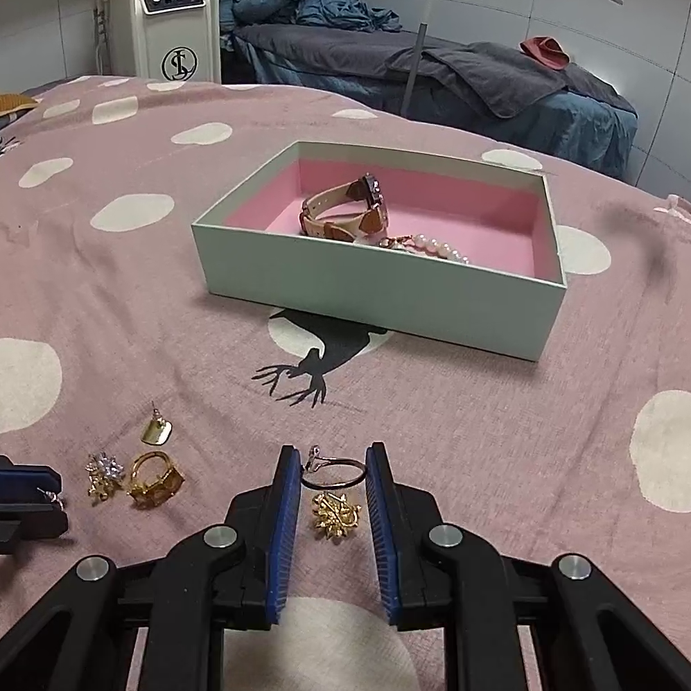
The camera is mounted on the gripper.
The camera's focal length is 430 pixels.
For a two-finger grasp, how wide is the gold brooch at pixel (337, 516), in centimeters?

Roughly 1.7 centimeters

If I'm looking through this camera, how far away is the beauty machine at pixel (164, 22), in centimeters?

Roughly 102.8 centimeters

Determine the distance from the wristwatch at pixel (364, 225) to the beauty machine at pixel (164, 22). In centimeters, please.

Roughly 138.9 centimeters

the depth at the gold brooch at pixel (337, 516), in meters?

Roughly 0.147 meters

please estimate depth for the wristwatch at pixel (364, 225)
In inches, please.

Roughly 10.8 inches

